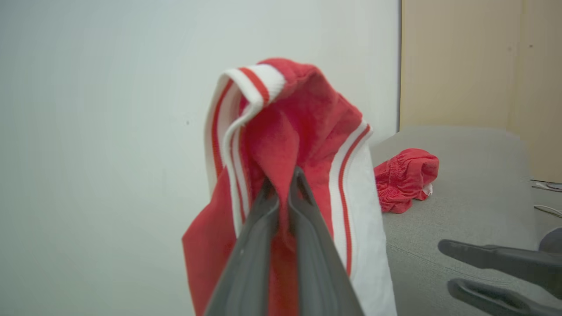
The point at (433, 273) is at a depth of 36 centimeters.
The photo places the point at (477, 219) at a depth of 40 centimeters.
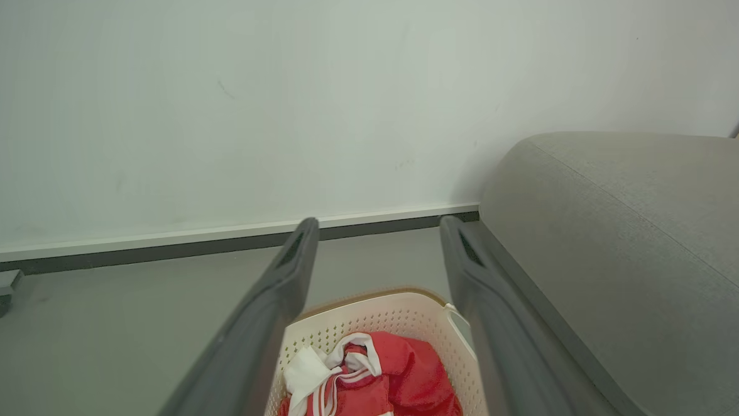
The point at (655, 75) is at a depth of 79 centimeters.
The photo places the point at (153, 189) at a depth of 56 centimeters.
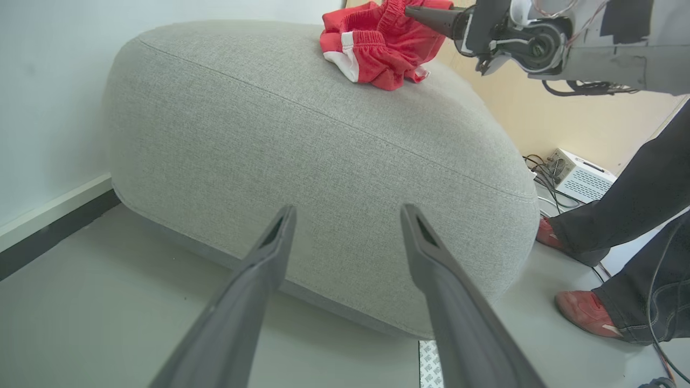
The point at (624, 347) is at a depth of 56 centimeters.
The photo places the point at (412, 333) at a depth of 32 centimeters.
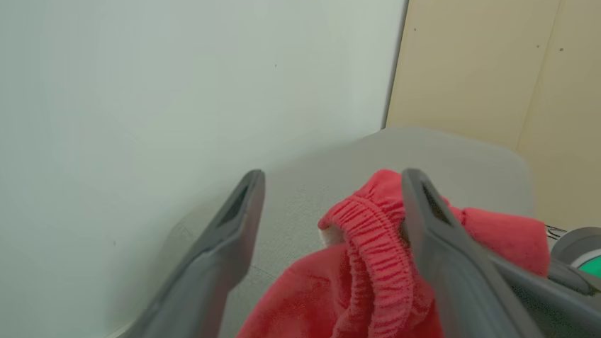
The point at (259, 104) is at a depth of 83 centimeters.
The photo places the point at (160, 5) at a depth of 55 centimeters.
